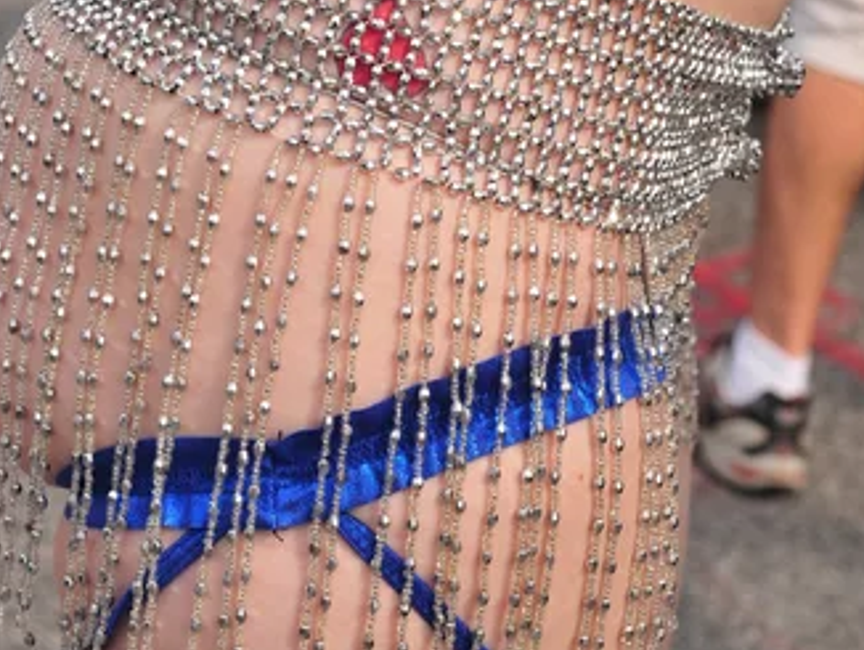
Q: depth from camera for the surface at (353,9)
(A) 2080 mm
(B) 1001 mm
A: B
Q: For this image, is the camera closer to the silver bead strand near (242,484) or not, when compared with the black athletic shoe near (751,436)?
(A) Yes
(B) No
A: A
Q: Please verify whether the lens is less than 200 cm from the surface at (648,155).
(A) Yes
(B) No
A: A
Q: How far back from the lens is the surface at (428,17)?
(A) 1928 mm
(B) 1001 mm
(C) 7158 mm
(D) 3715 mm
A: B
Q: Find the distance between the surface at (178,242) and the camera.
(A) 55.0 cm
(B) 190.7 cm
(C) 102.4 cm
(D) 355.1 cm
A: C
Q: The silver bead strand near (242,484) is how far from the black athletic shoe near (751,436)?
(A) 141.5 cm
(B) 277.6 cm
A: A
